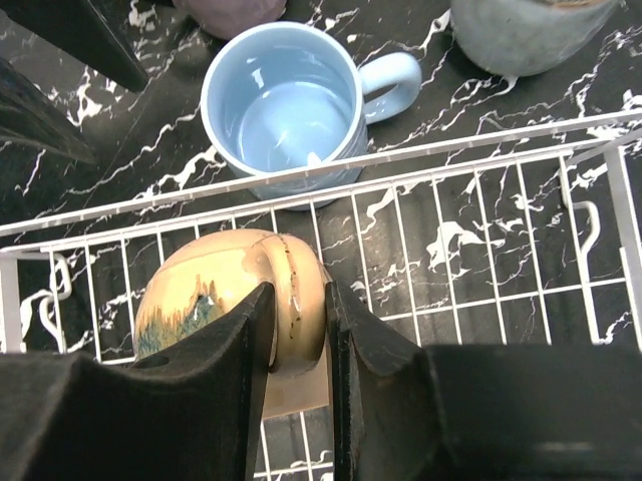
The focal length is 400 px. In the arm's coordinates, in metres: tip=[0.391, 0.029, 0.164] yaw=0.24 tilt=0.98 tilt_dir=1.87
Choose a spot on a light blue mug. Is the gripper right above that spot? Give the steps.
Light blue mug: pixel (284, 107)
Spot straight below the gripper: (300, 288)
Offset right in the picture ≈ -0.027 m
Offset up in the picture ≈ 0.132 m
Picture right, in the arm's axes = (cos(yaw), sin(yaw)) = (cos(0.24), sin(0.24)) = (0.971, 0.238)
Picture up, in the arm's axes = (-sin(yaw), cos(yaw)) = (-0.238, 0.971)
Move = offset right × picture right + offset up × picture up = -0.027 × (0.971, 0.238) + 0.132 × (-0.238, 0.971) = (-0.058, 0.122) m
New position = tip + move = (0.391, 0.029) + (-0.058, 0.122) = (0.333, 0.151) m
Length of the move = √((-0.058)² + 0.122²) = 0.135 m
Lined up (within 0.02 m)? 0.135 ≥ 0.02, so no
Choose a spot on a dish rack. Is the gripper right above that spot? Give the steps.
Dish rack: pixel (408, 311)
Spot straight below the gripper: (300, 288)
Offset right in the picture ≈ 0.064 m
Offset up in the picture ≈ -0.019 m
Picture right, in the arm's axes = (cos(yaw), sin(yaw)) = (cos(0.24), sin(0.24)) = (0.971, 0.238)
Picture up, in the arm's axes = (-sin(yaw), cos(yaw)) = (-0.238, 0.971)
Move = offset right × picture right + offset up × picture up = 0.064 × (0.971, 0.238) + (-0.019) × (-0.238, 0.971) = (0.067, -0.003) m
New position = tip + move = (0.391, 0.029) + (0.067, -0.003) = (0.458, 0.026) m
Length of the move = √(0.067² + (-0.003)²) = 0.067 m
Lined up (within 0.02 m)? 0.067 ≥ 0.02, so no
